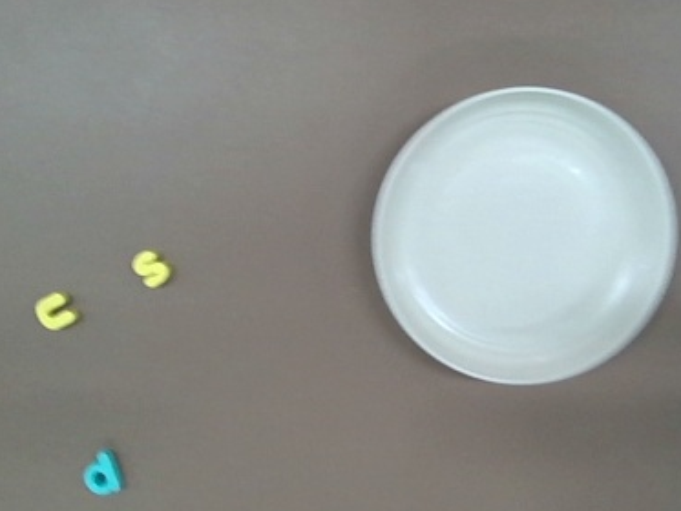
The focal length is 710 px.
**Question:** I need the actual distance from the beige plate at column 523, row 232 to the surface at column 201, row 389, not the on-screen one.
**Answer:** 25.9 cm

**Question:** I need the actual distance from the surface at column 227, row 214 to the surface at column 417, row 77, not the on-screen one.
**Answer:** 16.2 cm

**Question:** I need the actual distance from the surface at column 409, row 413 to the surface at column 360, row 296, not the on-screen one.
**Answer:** 9.4 cm

